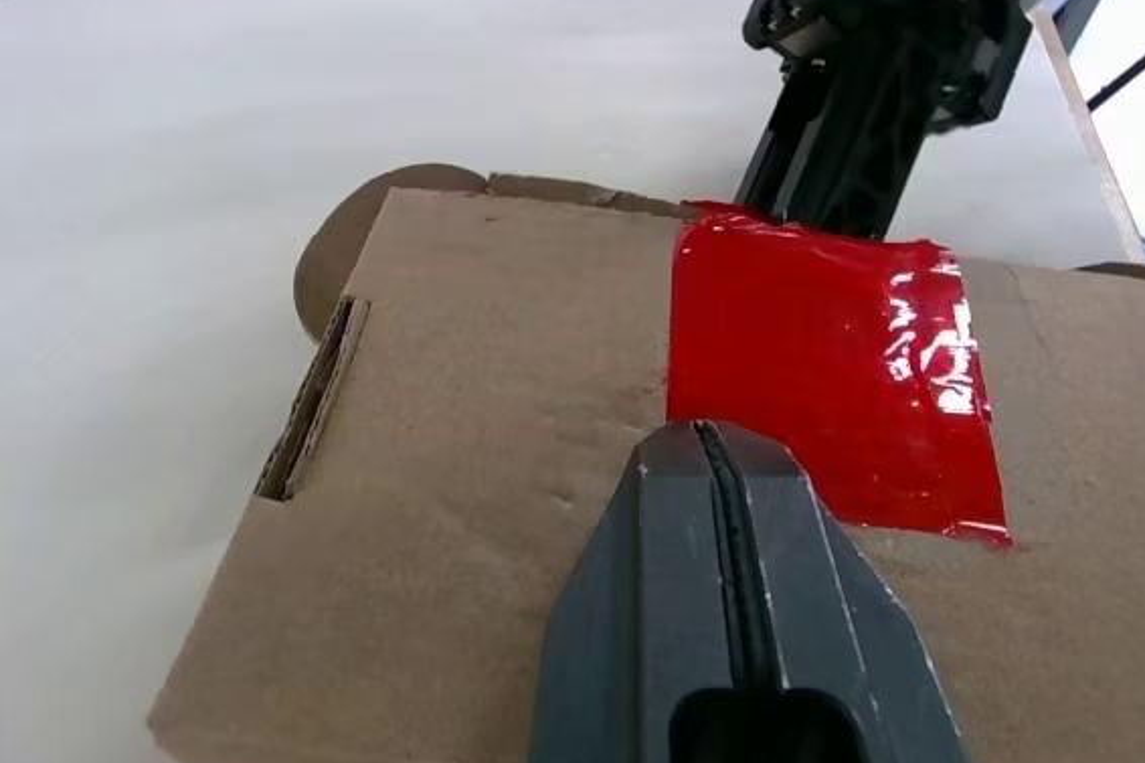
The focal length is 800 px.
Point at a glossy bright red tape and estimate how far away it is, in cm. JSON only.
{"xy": [830, 345], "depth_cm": 12.1}
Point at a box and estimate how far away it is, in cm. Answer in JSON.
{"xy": [348, 691], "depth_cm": 8.3}
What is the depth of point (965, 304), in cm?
13.1
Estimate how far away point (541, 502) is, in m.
0.10
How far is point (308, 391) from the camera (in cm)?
10.8
